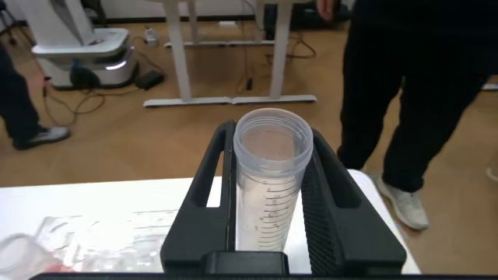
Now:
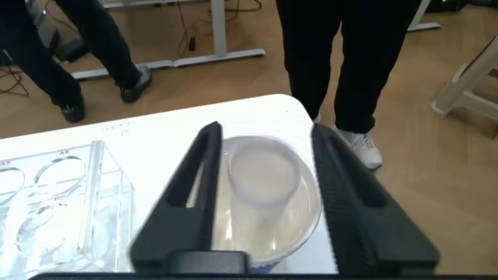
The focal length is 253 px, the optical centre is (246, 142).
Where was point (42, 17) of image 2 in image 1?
[130, 52]
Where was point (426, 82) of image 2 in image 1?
[482, 147]
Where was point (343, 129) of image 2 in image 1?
[390, 184]
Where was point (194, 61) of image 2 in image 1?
[250, 101]
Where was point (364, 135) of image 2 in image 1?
[411, 194]
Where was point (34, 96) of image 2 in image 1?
[114, 117]
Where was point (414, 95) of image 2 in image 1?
[467, 158]
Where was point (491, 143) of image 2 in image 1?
out of view
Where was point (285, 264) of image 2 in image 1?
out of view
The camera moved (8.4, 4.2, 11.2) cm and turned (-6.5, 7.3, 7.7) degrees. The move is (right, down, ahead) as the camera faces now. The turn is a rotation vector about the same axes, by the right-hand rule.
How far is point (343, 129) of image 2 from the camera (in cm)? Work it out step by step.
Match in image 1: (390, 184)
Lens distortion: small
With the camera's turn undone = (390, 184) rotated by (6.5, -7.3, -7.7) degrees = (351, 137)
Disparity in x = 351 - 343 = 8 px, too small to triangulate
Depth ~ 105.1 cm
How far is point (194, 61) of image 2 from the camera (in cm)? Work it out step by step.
Match in image 1: (250, 101)
Lens distortion: small
With the camera's turn undone = (250, 101) rotated by (6.5, -7.3, -7.7) degrees = (210, 73)
Disparity in x = 210 - 194 = 16 px
Pixels from centre = 210 - 246 = -36 px
Depth = (focal length * move right - pixels from centre * move ahead) / disparity = (253 * 8.4 - (-36) * 11.2) / 16 = (2125.2 - (-403.2)) / 16 = 2528.4 / 16 = 158.0 cm
